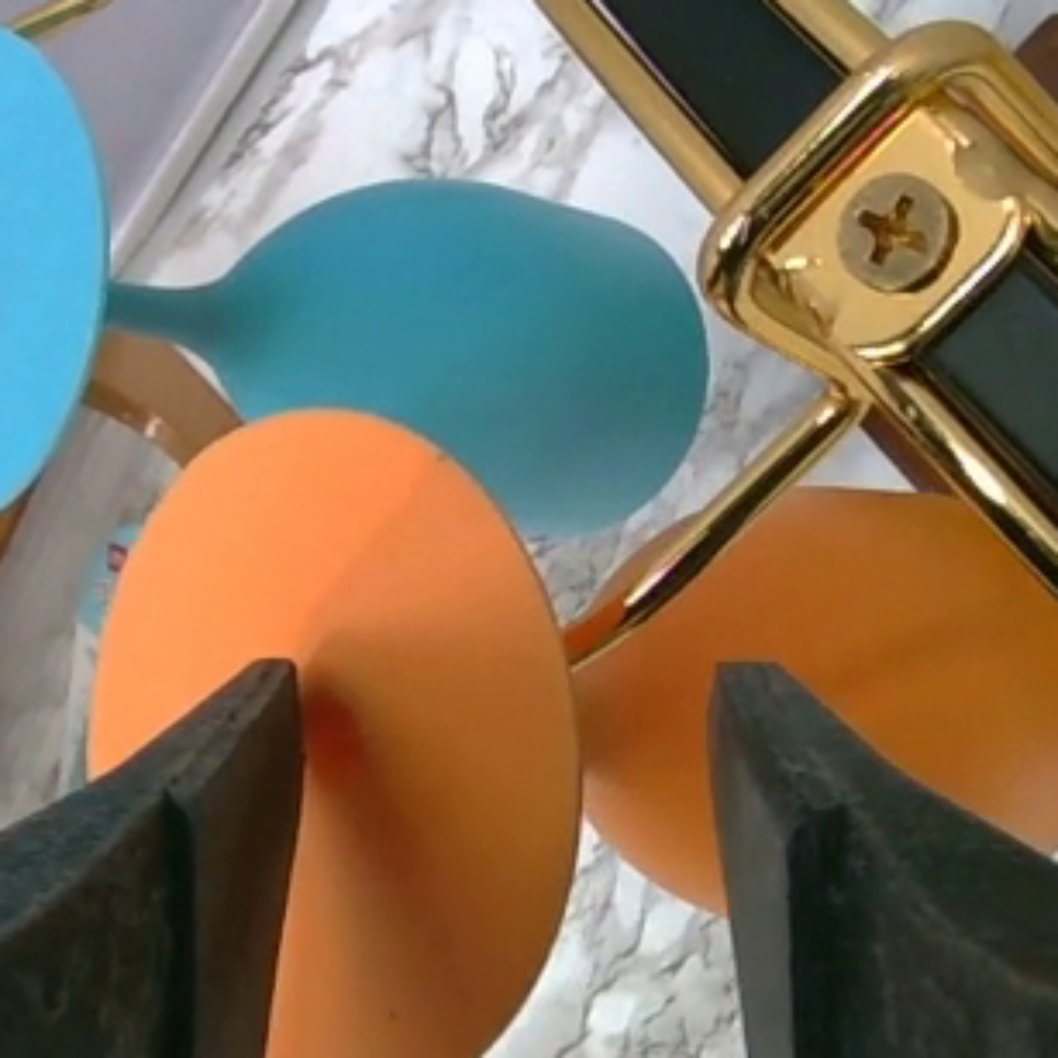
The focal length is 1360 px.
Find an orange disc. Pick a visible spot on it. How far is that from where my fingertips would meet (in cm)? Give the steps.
Where the fingertips would meet: at (509, 686), depth: about 14.9 cm
Orange disc: at (325, 539), depth: about 14.8 cm
Ahead = object depth - fingertip depth = 14.8 - 14.9 = -0.1 cm
Right of the fingertips: about -2.0 cm
Down from the fingertips: about -1.6 cm
Straight-line distance = sqrt(ahead^2 + right^2 + down^2) = sqrt((-0.1)^2 + (-2.0)^2 + (-1.6)^2) = 2.6 cm
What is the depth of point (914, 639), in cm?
21.4
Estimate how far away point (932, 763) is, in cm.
20.9
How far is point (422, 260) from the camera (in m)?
0.267
